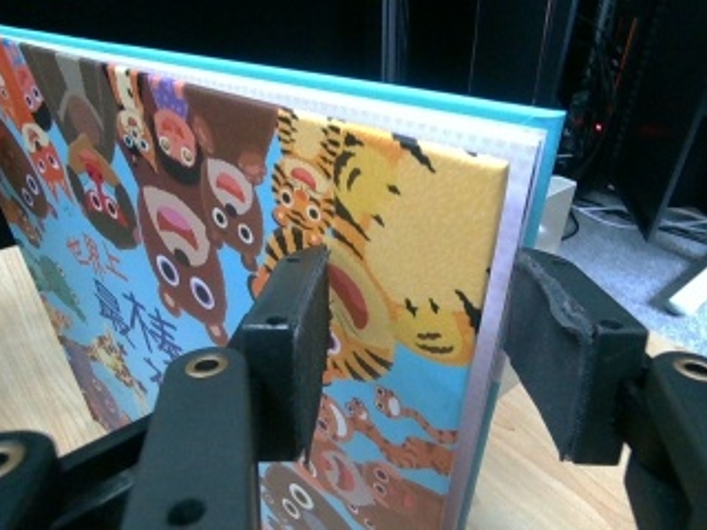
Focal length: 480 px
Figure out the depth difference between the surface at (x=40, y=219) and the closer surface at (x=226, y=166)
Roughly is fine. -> 12 cm
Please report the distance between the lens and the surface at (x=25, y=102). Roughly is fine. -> 18 cm
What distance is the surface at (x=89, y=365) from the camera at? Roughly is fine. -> 29 cm
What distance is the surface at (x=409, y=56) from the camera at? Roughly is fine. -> 154 cm
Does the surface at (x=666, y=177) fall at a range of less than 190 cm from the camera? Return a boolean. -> true
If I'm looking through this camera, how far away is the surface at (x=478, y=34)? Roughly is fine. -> 138 cm
